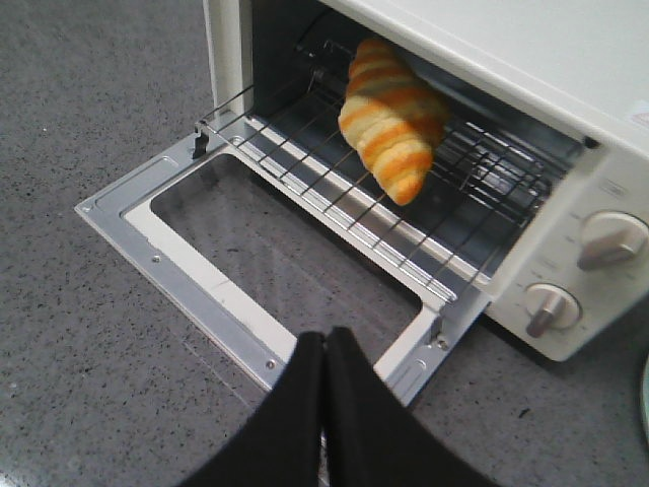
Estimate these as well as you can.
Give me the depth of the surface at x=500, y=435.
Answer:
around 34.8 centimeters
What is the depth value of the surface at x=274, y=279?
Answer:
around 40.2 centimeters
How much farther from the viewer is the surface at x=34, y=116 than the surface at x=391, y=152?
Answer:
around 12.8 centimeters
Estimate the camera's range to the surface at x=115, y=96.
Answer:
around 52.0 centimeters
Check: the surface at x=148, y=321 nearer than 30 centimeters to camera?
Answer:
no
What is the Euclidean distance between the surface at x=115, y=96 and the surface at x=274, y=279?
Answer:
around 27.8 centimeters
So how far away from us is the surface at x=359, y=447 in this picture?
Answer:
around 6.9 centimeters
